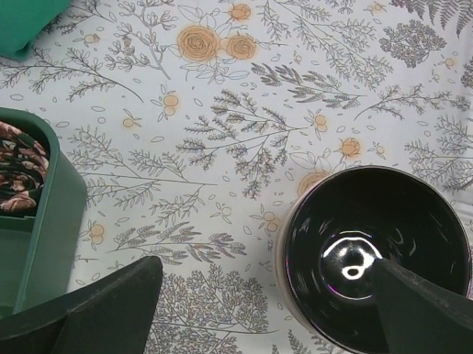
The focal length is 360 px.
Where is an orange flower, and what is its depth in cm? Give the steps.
Position in the image: (197, 41)
Endpoints: (177, 43), (219, 43)
Size in pixels = 219 − 177 = 42 px
True size ≈ 3.9 cm
Depth = focal length × true size / size in pixels = 360 × 3.9 / 42 = 33.4 cm
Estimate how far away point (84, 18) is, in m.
0.327
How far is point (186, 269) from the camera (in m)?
0.296
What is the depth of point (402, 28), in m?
0.376
